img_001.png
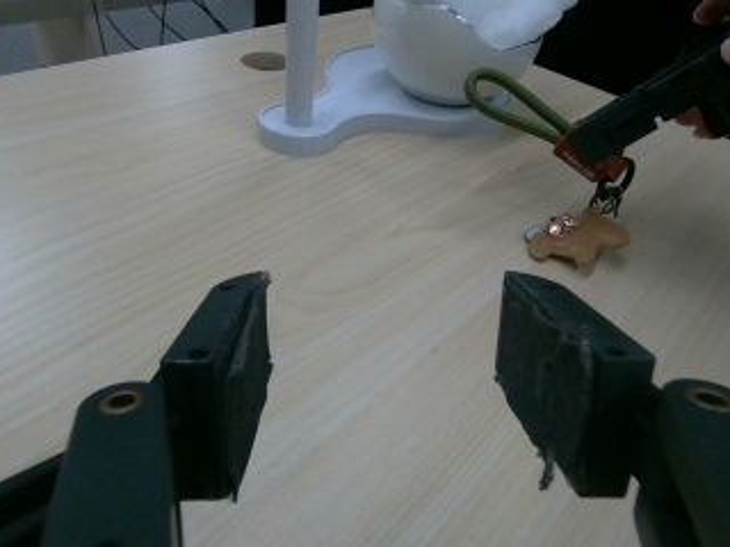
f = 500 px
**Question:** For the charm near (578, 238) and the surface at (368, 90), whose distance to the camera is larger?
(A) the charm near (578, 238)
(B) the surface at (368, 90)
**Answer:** B

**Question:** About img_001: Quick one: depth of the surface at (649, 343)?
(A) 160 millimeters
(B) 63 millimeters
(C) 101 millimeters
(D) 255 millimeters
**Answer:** D

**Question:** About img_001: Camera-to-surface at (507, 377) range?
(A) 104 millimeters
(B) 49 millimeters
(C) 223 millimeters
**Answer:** A

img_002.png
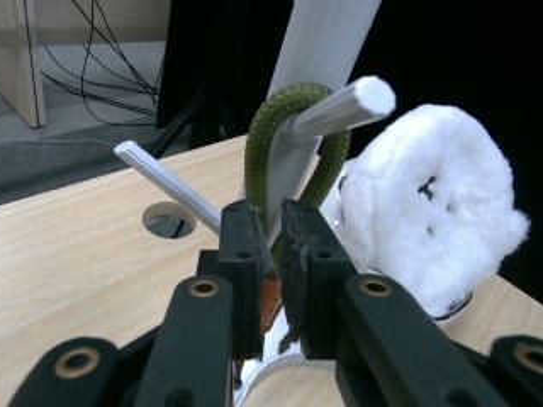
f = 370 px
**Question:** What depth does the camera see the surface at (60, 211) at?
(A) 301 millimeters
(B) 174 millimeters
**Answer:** A

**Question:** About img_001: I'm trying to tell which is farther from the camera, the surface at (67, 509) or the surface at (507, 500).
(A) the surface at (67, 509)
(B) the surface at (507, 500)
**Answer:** B

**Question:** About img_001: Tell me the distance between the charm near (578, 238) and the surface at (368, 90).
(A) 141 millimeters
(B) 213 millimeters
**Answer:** B

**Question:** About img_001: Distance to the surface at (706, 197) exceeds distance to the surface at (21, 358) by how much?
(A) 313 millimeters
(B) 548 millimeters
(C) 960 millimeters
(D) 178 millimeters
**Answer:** D

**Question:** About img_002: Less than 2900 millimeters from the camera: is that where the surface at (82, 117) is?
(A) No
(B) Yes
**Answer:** B

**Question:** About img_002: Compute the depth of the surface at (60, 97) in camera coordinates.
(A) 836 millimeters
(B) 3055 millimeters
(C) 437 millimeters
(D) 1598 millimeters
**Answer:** D

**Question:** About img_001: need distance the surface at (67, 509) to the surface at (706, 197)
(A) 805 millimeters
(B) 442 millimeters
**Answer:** B

